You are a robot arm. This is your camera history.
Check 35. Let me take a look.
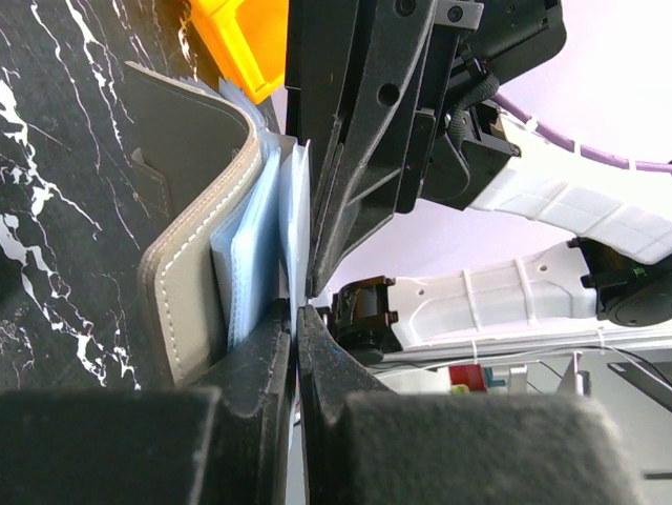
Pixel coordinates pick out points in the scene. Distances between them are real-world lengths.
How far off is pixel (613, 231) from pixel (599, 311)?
4 inches.
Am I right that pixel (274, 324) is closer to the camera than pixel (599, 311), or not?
Yes.
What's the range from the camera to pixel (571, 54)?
25 inches.
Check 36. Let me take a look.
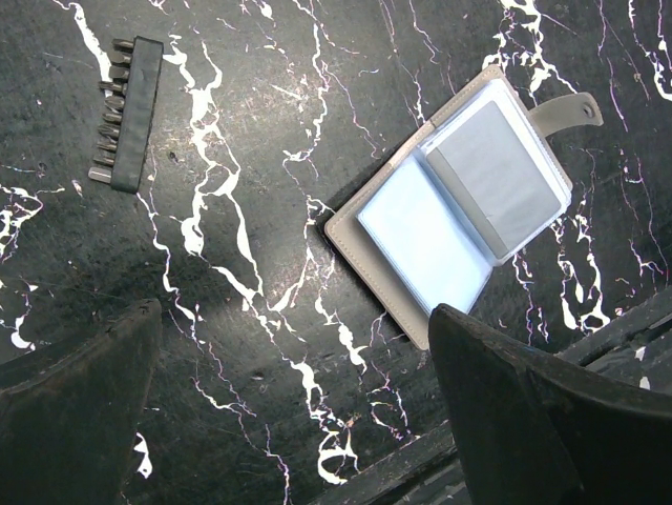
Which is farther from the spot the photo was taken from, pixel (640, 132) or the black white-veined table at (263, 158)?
Pixel (640, 132).
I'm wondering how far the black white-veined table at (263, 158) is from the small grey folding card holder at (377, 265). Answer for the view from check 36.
4 inches.
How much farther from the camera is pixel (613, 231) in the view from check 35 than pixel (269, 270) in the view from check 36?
4 inches.
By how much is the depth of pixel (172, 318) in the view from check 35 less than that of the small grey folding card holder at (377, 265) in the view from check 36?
7 inches.
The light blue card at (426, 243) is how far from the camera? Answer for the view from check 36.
11 inches.
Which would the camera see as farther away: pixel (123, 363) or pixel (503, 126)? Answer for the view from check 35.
Pixel (503, 126).
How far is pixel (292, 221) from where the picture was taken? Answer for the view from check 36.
10 inches.
